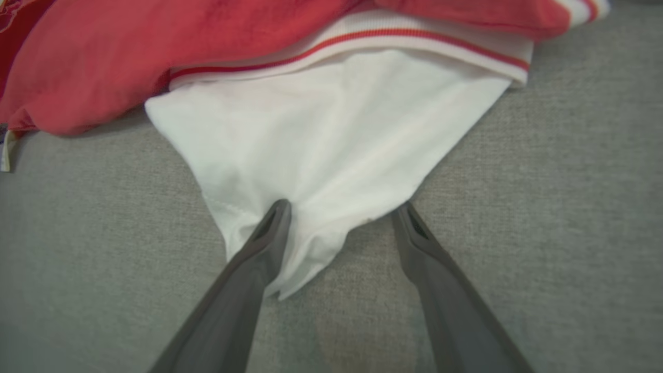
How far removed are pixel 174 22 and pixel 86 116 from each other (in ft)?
0.296

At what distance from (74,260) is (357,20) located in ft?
0.619

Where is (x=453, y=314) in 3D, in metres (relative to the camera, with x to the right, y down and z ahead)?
(0.029, 0.031, 0.060)

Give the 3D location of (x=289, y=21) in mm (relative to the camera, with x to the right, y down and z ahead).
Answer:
(-16, -62, 96)

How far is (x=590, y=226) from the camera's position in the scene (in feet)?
0.233

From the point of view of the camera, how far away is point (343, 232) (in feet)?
0.287

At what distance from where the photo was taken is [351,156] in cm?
9.5

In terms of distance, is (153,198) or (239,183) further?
(153,198)

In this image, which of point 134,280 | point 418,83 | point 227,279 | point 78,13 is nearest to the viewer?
point 227,279

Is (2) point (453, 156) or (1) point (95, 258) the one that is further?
(1) point (95, 258)

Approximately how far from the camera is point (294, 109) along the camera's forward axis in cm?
9.9

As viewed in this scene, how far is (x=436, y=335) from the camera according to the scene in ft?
0.211

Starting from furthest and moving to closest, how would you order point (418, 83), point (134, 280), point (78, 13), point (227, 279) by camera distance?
point (78, 13) > point (134, 280) > point (418, 83) > point (227, 279)

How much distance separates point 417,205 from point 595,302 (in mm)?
54

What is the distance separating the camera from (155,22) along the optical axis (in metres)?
0.107

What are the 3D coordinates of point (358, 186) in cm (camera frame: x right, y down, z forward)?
(1.0, 0.1, 9.2)

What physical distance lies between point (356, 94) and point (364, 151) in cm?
2.2

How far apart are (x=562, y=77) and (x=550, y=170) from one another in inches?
1.34

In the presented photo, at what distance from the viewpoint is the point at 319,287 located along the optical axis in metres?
0.090

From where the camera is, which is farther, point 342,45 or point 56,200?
point 56,200

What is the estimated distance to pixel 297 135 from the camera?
9.9 cm

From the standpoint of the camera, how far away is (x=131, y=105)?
13.2cm
